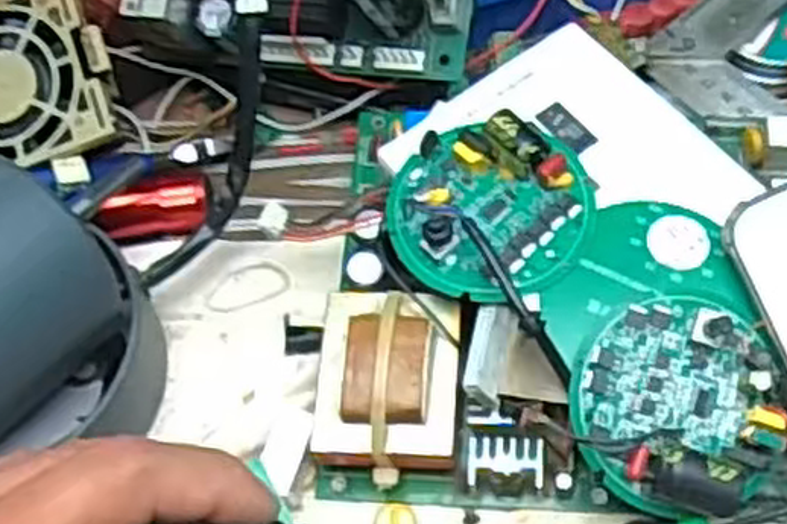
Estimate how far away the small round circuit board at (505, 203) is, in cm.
37.5
